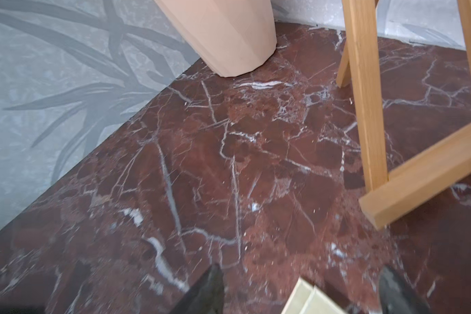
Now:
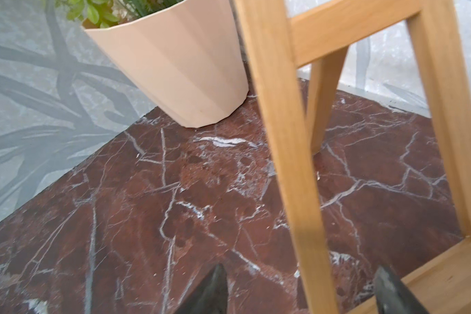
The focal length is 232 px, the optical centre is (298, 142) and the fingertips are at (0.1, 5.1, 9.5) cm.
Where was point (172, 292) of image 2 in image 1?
[241, 191]
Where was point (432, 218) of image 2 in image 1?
[452, 120]
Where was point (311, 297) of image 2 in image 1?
[370, 159]
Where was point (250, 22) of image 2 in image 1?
out of view
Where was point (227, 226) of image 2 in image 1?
[278, 144]
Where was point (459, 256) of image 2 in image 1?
out of view
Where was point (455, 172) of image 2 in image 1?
out of view
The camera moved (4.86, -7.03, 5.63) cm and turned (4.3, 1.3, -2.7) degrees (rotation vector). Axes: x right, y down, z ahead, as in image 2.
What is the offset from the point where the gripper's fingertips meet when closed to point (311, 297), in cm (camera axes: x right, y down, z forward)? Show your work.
Match in image 1: (370, 159)
Lens distortion: small
Without the rotation = (370, 159) rotated by (-4.3, -1.3, 2.7) degrees = (364, 180)
Disparity in y = 180 - 297 = -117 px
Pixels from centre = 180 - 142 = 38 px
Depth = (focal length × move down - pixels from centre × move ahead) / disparity = (232 × (-7.03) - 38 × 5.63) / (-117) = (-1630.96 - 213.94) / (-117) = -1844.9 / (-117) = 15.8 cm
Right of the camera ≈ 0.9 cm
Down from the camera ≈ 9.9 cm
Offset = (right, down, depth) - fingertips = (0.9, 9.9, 15.8) - (0.1, 5.1, 9.5) = (0.8, 4.8, 6.3) cm
Between the fingers? no
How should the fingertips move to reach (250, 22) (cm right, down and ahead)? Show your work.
Match in image 1: out of view, so can't triangulate
Estimated depth ≈ 9.1 cm
Right of the camera ≈ -1.9 cm
Down from the camera ≈ -4.4 cm
Offset = (right, down, depth) - fingertips = (-1.9, -4.4, 9.1) - (0.1, 5.1, 9.5) = (-2.0, -9.5, -0.4) cm
Between the fingers? no
